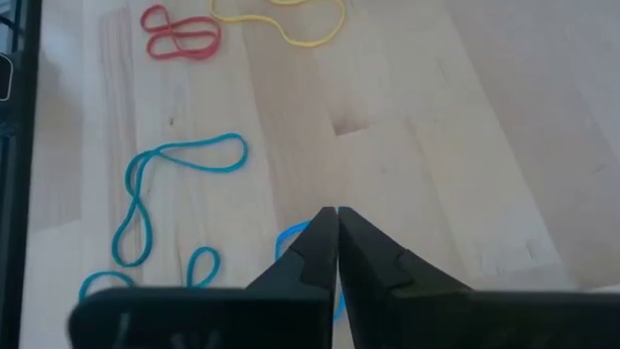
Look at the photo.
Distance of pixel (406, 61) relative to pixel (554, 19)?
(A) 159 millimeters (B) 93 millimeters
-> (B)
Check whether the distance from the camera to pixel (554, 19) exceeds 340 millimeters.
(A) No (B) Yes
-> (A)
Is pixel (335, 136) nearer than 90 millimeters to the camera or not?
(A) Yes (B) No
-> (B)
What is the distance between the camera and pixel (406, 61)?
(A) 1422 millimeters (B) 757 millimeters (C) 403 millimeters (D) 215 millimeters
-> (D)
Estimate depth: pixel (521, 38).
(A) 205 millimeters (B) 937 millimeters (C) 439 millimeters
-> (A)
